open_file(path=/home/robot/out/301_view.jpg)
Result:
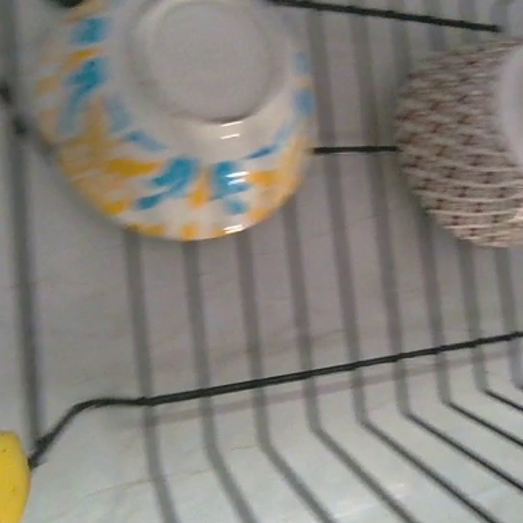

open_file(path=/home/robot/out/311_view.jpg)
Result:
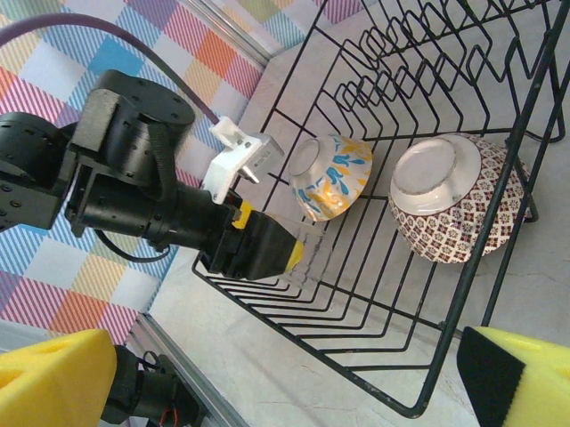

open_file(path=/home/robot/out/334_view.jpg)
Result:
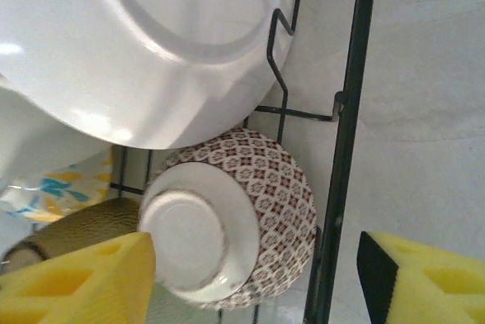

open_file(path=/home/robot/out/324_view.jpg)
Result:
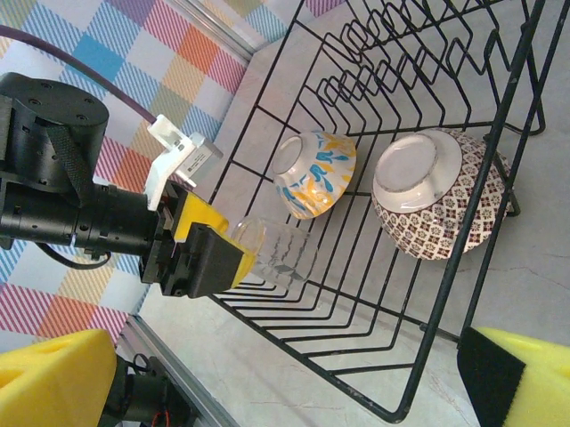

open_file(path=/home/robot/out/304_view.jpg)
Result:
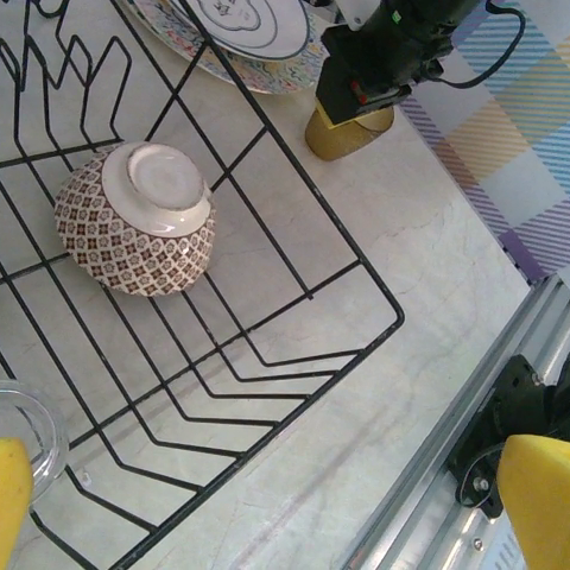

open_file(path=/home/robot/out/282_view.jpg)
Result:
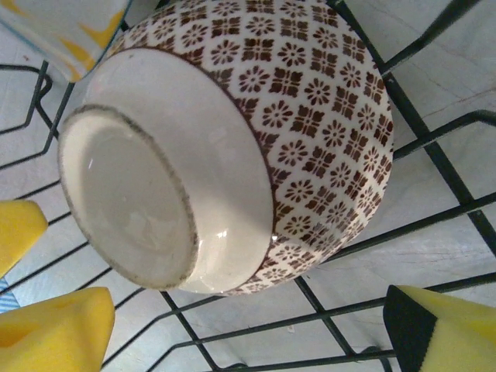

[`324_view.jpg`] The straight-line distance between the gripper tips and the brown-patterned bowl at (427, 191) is 20 cm.
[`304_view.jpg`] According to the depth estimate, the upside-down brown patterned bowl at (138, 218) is 29 cm from the camera.
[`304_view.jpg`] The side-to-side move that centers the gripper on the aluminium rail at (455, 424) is 19 cm right.
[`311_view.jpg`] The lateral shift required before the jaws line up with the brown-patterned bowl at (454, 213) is 13 cm right.
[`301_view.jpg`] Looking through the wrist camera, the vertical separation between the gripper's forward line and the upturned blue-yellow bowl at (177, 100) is 4 cm up.
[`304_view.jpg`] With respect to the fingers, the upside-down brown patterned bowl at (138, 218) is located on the left.
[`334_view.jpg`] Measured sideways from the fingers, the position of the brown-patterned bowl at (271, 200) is 1 cm right.
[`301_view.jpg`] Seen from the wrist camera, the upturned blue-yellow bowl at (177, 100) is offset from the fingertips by 4 cm left.
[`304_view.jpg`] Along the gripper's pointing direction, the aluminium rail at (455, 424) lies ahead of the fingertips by 29 cm.
